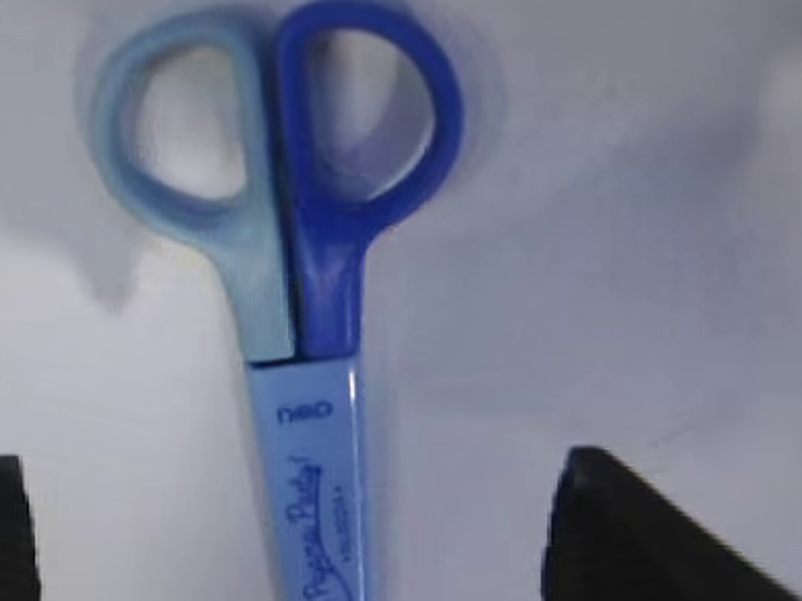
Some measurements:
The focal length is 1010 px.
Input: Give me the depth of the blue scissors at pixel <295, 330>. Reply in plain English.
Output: 15.6 centimetres, roughly.
